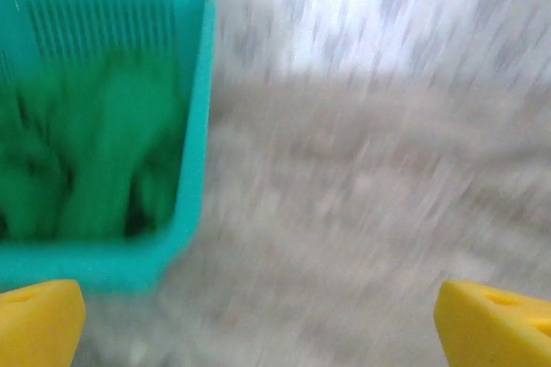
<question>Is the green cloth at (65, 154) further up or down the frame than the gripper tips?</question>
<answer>up</answer>
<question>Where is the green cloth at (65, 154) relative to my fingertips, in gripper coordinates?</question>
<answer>14.4 cm left, 4.3 cm down, 18.3 cm forward</answer>
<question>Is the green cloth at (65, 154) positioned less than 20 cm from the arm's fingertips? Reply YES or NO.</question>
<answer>NO</answer>
